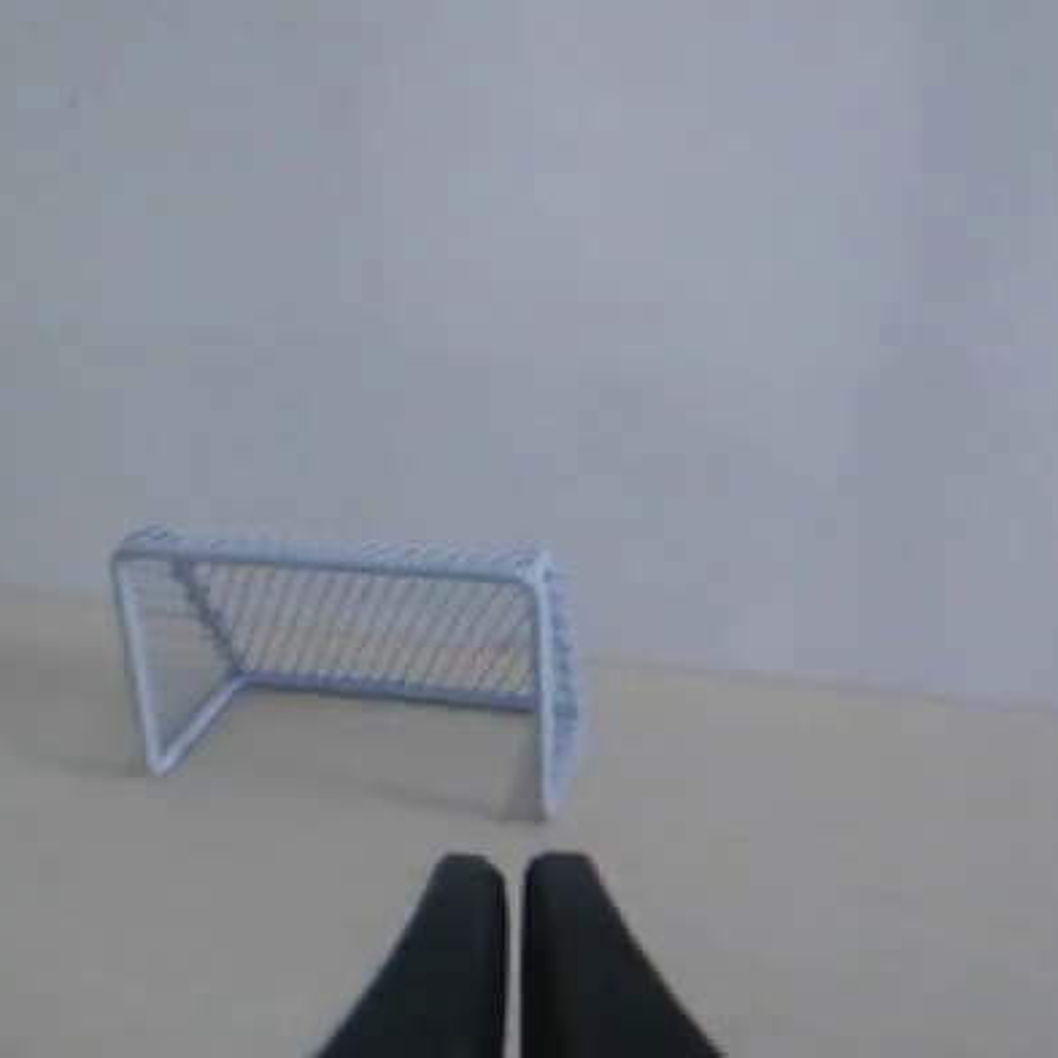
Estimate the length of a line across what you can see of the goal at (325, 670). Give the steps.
Physical size ≈ 22.3 cm
Edges: (124, 657), (582, 687)
Apparent size = √((582 - 124)² + (687 - 657)²) = 459 px
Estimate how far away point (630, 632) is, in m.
0.742
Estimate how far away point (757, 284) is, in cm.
63.3
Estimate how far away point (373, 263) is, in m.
0.681
